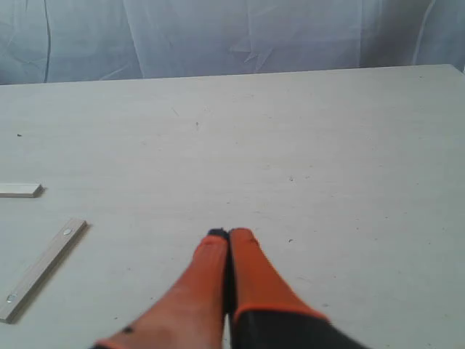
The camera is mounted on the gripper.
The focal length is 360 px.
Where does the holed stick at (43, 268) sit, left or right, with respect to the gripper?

left

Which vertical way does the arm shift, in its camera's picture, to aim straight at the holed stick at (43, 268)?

down

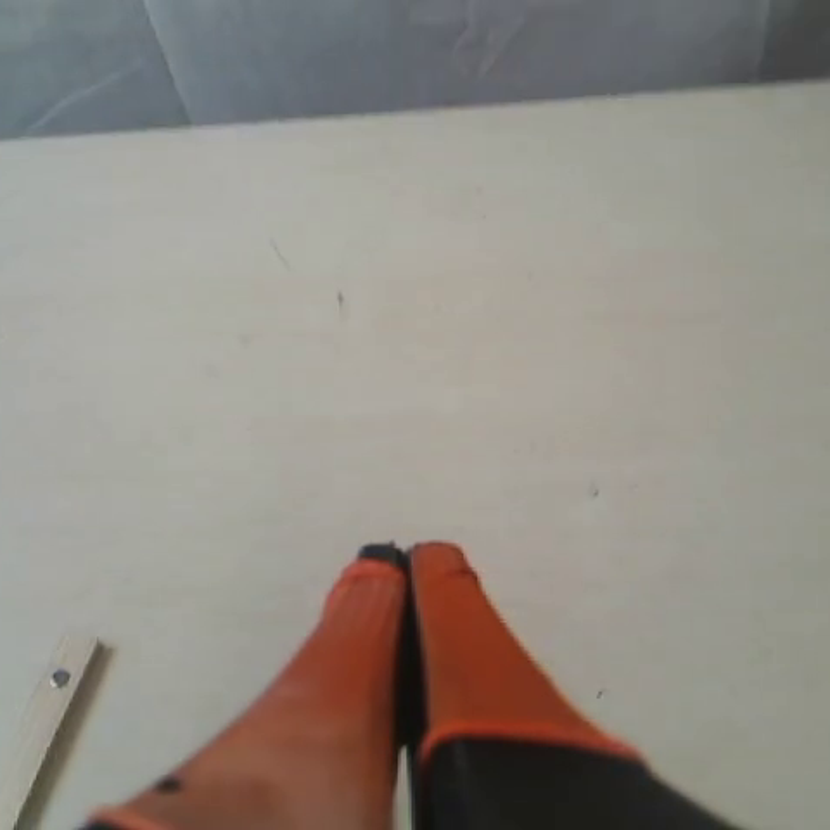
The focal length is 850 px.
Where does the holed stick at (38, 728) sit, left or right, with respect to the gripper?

left

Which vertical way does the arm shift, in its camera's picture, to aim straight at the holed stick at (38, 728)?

down

